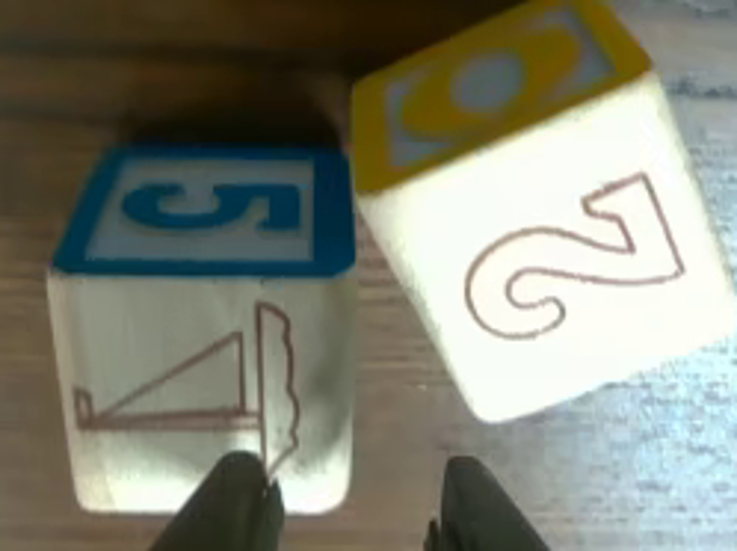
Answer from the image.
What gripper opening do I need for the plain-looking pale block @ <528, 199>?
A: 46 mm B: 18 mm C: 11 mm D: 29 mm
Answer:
D
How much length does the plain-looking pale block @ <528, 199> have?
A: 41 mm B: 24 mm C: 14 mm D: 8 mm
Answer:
A
